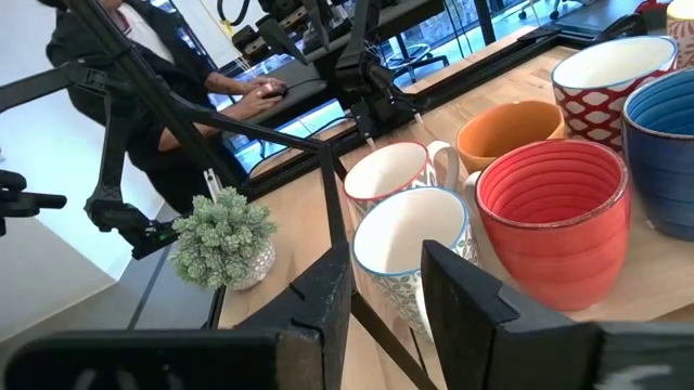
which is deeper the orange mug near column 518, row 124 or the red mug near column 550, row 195 The orange mug
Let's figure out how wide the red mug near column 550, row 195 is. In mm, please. About 91 millimetres
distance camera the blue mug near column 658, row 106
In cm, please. About 25.3 centimetres
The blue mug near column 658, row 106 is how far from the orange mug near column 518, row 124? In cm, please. About 10.0 centimetres
